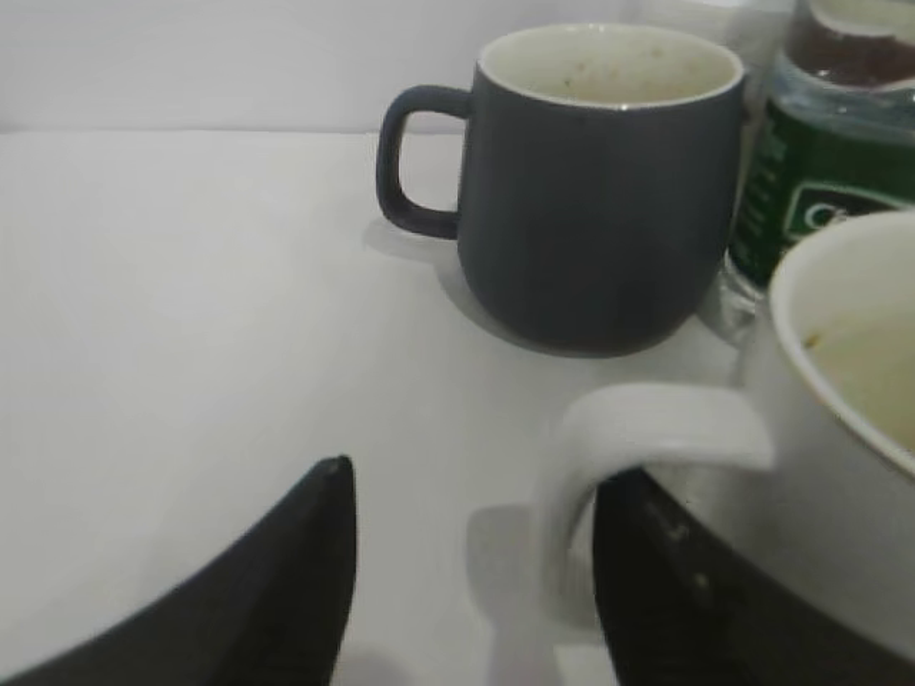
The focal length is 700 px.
Suppose the image is a map with north at the top. Is the bottle seen at (834,156) north of the white cup seen at (769,458)?
(A) yes
(B) no

A

Suppose the white cup seen at (769,458) and a cup placed at the exact middle of the image trade positions. Which way does the white cup seen at (769,458) travel, right or left?
(A) right
(B) left

B

If an ultrasonic sensor beside the lens pinged both, which echo would return last: the white cup seen at (769,458) or the bottle seen at (834,156)?
(A) the bottle
(B) the white cup

A

